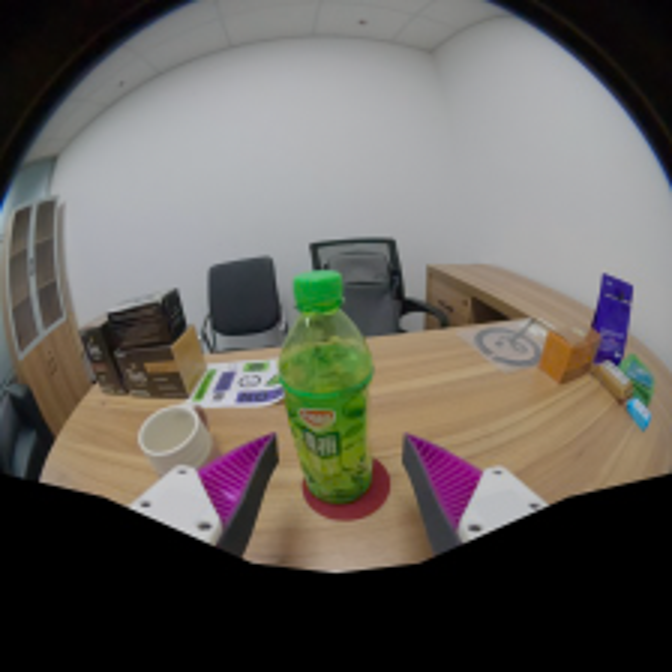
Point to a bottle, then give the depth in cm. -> (x=328, y=385), 15.2 cm
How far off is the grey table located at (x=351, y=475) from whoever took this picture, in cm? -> no grey table visible
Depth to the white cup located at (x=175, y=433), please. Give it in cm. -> ~23.8 cm
